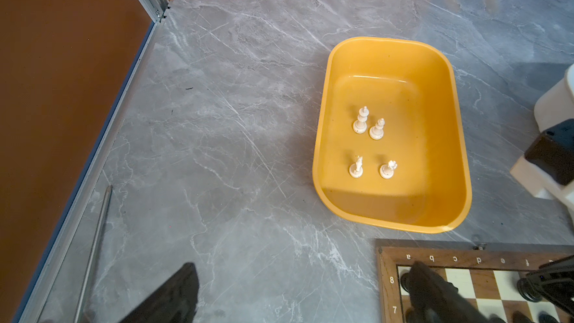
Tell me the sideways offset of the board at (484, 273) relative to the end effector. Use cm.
It comes to 19.7 cm to the right.
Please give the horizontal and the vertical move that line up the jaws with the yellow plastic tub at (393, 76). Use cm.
Jog 14.8 cm to the right and 2.9 cm up.
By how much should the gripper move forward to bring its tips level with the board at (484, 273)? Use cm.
Something like 9.2 cm.
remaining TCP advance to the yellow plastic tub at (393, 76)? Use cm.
Something like 30.3 cm.
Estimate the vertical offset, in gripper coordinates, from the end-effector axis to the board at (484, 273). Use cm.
In the gripper frame, the vertical correction needed to align with the board at (484, 273) is 13.0 cm down.
